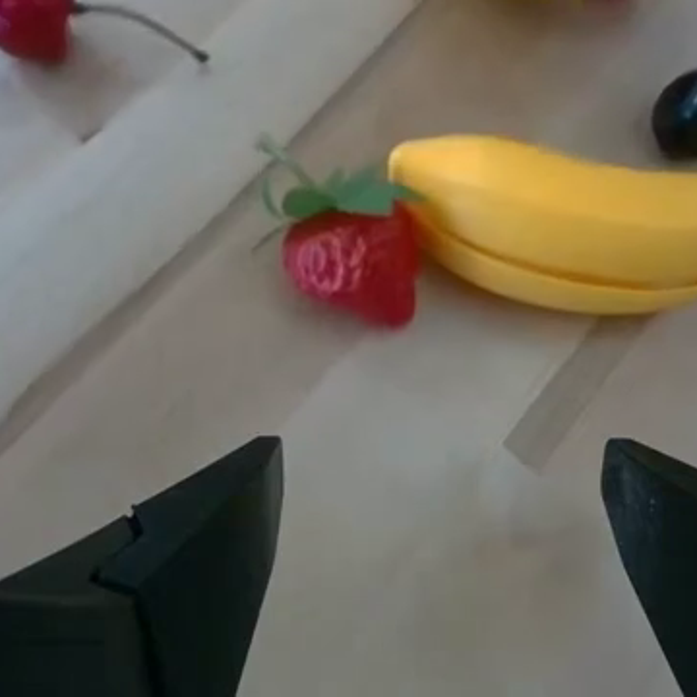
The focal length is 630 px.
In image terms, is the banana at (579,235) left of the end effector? no
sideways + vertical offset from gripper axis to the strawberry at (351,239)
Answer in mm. You'd move 18 mm left and 33 mm up.
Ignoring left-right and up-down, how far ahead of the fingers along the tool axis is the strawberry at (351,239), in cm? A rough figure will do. About 4 cm, forward only.
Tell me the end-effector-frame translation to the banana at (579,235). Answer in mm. Move the gripper 32 mm right, 33 mm up and 44 mm forward.
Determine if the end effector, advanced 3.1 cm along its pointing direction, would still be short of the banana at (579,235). yes
